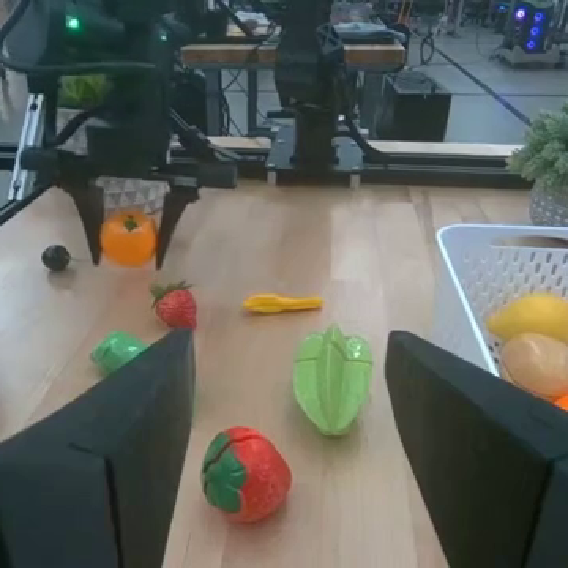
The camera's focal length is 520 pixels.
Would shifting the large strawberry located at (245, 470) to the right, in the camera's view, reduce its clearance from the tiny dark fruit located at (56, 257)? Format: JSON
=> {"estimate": "no"}
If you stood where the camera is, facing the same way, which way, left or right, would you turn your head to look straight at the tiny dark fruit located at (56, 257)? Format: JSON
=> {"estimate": "left"}
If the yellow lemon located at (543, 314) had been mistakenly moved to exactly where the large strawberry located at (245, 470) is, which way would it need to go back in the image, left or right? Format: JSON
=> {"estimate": "right"}
